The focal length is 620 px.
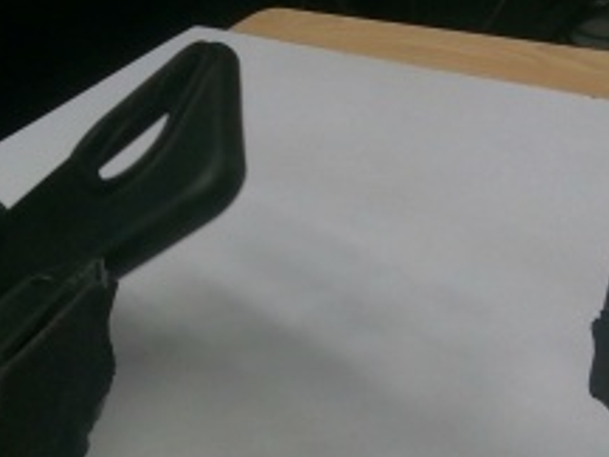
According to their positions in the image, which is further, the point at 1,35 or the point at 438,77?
the point at 1,35

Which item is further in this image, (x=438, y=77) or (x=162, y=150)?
(x=438, y=77)

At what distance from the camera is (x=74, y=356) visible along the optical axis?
0.08m

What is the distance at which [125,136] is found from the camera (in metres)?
0.20

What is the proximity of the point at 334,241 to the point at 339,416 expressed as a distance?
4.32 inches

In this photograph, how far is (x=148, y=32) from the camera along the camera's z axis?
1.29 metres

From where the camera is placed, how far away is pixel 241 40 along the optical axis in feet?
1.88

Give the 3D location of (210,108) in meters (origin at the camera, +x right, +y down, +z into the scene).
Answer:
(-0.025, -0.032, 0.164)

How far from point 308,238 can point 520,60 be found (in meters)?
0.25

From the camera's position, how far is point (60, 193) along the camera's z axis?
199 mm

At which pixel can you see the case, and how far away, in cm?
(117, 190), 17.1 cm

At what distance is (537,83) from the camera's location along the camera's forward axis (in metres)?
0.45

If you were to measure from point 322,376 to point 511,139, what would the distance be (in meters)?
0.19

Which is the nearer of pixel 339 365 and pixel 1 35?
pixel 339 365

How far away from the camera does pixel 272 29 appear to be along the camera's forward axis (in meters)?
0.62

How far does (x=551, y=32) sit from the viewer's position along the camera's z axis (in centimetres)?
164.2

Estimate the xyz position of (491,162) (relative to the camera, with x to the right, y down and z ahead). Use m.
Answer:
(0.107, -0.038, 0.357)

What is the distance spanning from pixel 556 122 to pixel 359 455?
24.2cm
